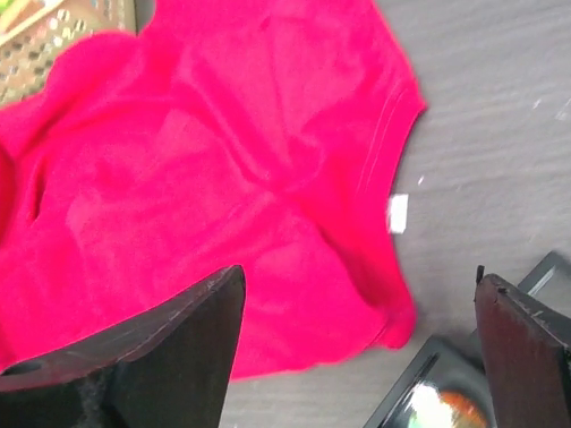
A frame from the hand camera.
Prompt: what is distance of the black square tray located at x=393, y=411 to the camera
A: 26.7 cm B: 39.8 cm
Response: A: 26.7 cm

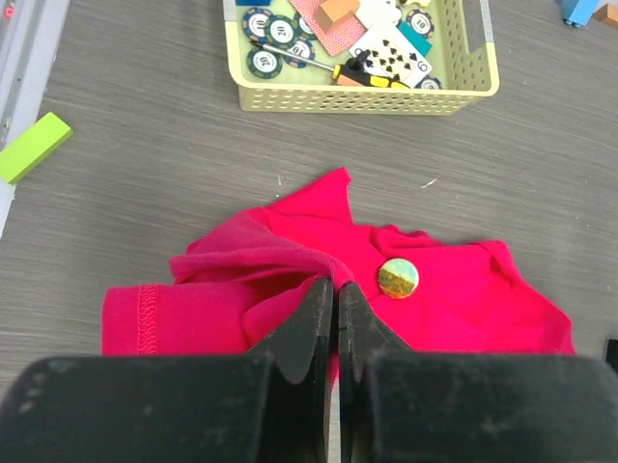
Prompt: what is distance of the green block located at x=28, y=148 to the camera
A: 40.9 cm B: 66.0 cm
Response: A: 40.9 cm

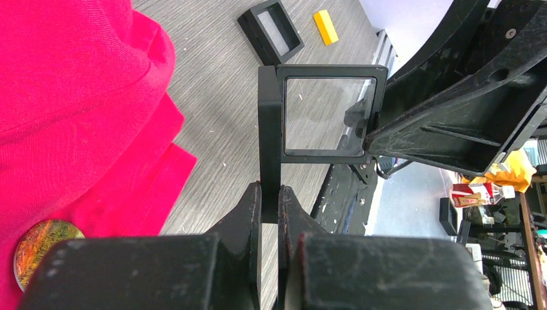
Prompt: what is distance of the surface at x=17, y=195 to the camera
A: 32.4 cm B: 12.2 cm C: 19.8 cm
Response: B: 12.2 cm

